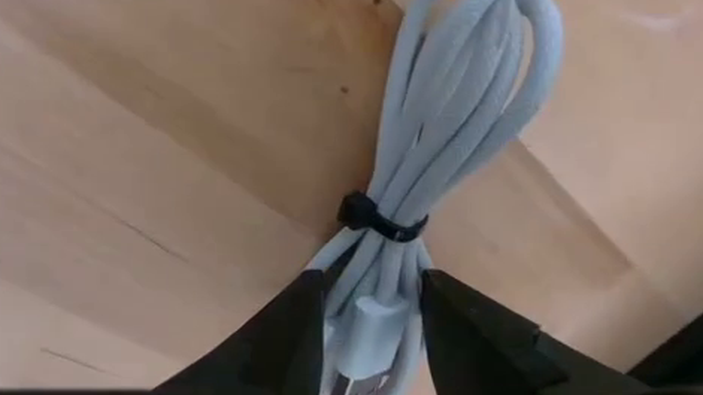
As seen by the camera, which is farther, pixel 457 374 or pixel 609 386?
pixel 457 374

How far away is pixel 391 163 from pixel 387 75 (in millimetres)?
22

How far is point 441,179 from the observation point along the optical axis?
10.5cm

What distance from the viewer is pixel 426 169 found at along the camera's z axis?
106mm

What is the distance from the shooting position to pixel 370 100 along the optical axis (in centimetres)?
11.5

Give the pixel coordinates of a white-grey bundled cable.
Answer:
(441, 112)

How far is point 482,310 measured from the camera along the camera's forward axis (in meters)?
0.083

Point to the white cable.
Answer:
(418, 164)

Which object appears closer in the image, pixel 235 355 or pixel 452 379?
pixel 235 355

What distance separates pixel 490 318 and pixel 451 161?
0.119ft

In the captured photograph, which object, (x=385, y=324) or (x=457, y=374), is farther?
(x=385, y=324)

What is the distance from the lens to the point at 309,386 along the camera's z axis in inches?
3.14

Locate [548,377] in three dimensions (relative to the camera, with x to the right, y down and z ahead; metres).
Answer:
(0.025, 0.023, 0.061)

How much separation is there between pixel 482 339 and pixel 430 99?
0.164ft

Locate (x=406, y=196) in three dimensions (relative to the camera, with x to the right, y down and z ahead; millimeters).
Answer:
(12, 0, 108)

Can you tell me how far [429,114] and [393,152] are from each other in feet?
0.038

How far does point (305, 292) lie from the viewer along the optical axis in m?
0.089

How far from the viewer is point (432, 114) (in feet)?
0.335

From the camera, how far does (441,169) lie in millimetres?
104
